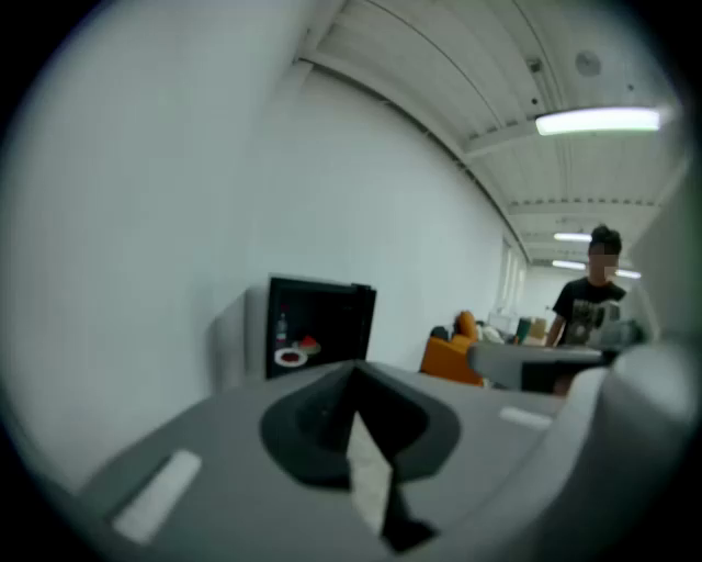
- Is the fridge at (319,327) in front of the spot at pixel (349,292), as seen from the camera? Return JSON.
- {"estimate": false}
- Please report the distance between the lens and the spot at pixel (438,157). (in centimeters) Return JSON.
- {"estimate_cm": 146.3}
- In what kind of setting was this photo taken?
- An indoor room with plain walls
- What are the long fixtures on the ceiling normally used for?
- They are normally used to illuminate the room.
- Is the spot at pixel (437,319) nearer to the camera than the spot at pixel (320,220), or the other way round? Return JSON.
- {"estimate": "spot at pixel (320,220)"}
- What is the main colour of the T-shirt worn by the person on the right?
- Black
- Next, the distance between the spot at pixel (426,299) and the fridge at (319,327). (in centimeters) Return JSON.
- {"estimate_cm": 108.2}
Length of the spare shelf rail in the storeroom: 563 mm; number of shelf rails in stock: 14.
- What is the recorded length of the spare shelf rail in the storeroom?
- 563 mm
